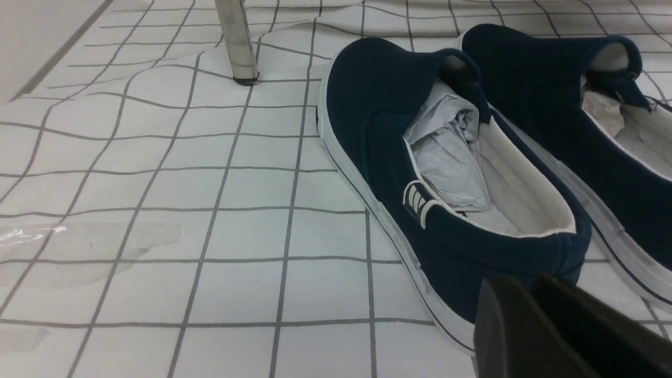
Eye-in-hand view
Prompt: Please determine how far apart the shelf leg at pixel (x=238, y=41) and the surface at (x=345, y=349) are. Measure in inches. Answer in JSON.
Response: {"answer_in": 10.2}

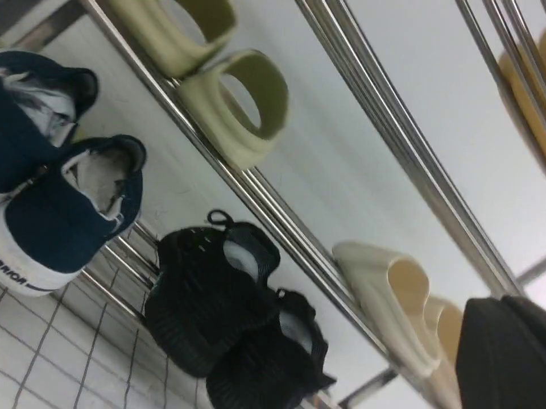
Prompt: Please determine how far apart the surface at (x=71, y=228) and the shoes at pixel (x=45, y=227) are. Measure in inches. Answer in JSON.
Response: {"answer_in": 0.6}

